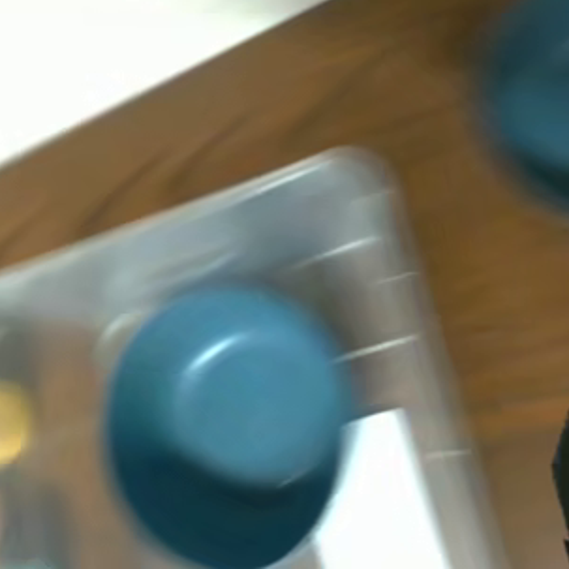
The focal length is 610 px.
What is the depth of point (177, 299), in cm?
37.7
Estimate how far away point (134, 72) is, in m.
0.50
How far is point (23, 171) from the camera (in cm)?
56.6
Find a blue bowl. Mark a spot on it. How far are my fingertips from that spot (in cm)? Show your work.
Where the fingertips would meet: pixel (254, 452), depth ≈ 9.5 cm
Blue bowl: pixel (230, 406), depth ≈ 40.4 cm
Ahead = object depth − fingertip depth = 40.4 − 9.5 = 30.9 cm
Right of the fingertips ≈ -1.7 cm
Down from the fingertips ≈ 8.3 cm
Distance = √(ahead² + right² + down²) = √(30.9² + (-1.7)² + 8.3²) = 32.0 cm
